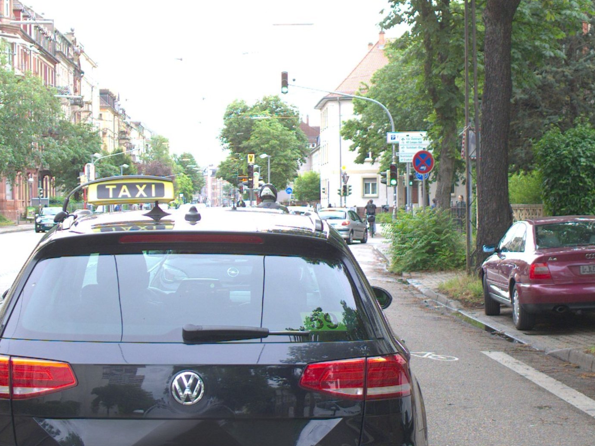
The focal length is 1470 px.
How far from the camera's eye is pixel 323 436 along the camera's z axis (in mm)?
4879

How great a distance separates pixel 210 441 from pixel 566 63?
36184mm

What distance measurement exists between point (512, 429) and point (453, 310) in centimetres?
1204

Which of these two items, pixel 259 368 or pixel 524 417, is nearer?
pixel 259 368

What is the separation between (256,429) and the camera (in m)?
4.89

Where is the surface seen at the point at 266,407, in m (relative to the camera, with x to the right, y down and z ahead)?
(-0.10, 0.61, 4.87)

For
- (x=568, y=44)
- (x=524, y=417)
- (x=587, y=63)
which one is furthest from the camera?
(x=587, y=63)

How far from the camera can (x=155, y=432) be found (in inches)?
190

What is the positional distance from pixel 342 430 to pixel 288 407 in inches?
8.1

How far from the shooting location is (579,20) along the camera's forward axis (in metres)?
35.2

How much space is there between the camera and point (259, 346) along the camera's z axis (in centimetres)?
494

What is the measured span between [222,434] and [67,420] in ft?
1.70

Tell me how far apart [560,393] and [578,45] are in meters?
29.4

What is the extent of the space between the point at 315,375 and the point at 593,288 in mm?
13470

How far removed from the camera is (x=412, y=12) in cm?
3305

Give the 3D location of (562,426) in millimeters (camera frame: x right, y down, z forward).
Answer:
(1899, 1451, 10646)

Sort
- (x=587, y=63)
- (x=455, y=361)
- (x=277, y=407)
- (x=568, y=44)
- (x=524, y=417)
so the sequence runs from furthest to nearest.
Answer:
1. (x=587, y=63)
2. (x=568, y=44)
3. (x=455, y=361)
4. (x=524, y=417)
5. (x=277, y=407)

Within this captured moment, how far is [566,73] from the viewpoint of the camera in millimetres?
39198

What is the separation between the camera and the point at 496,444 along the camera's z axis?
9.62 meters

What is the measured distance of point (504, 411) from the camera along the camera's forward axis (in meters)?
11.3

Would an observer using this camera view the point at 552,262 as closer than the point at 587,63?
Yes

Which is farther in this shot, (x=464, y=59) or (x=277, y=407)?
(x=464, y=59)

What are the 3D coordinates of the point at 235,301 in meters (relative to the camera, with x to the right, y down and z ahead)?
(-0.21, 0.26, 4.90)
